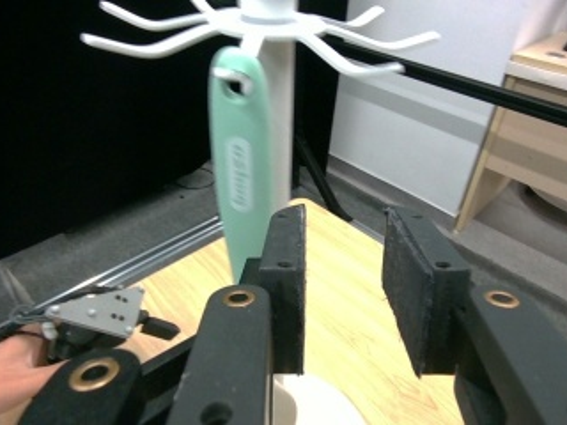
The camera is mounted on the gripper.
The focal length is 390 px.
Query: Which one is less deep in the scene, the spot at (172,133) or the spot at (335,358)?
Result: spot at (335,358)
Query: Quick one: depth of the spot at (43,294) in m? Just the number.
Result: 1.35
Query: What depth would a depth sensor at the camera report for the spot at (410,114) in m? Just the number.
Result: 1.51
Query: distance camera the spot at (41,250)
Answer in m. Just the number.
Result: 1.50
